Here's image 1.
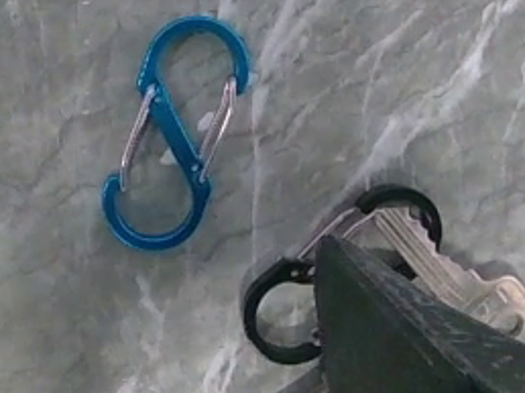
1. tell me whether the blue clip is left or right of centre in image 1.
left
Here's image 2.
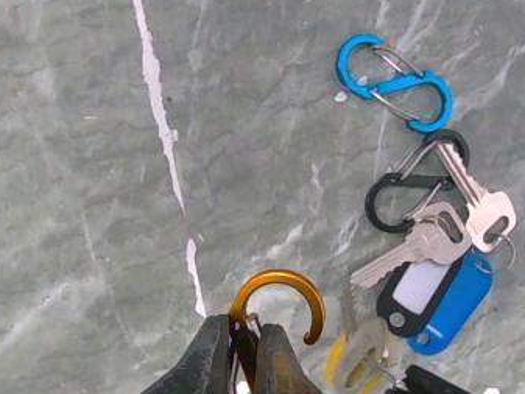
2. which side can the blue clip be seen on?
right
